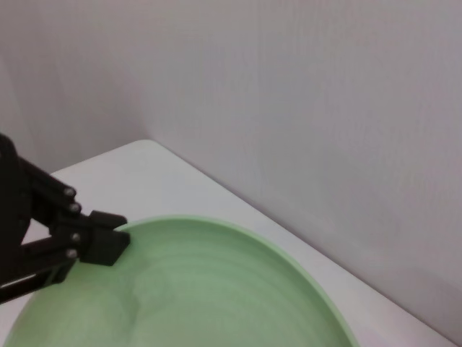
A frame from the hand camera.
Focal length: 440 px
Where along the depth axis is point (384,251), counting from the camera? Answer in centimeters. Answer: 44.2 centimeters.
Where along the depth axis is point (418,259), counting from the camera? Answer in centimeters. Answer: 41.4 centimeters.
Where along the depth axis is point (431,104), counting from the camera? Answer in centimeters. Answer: 33.6 centimeters.
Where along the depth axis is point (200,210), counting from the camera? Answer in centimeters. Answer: 58.8 centimeters.
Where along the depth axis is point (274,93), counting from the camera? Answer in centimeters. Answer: 45.5 centimeters.
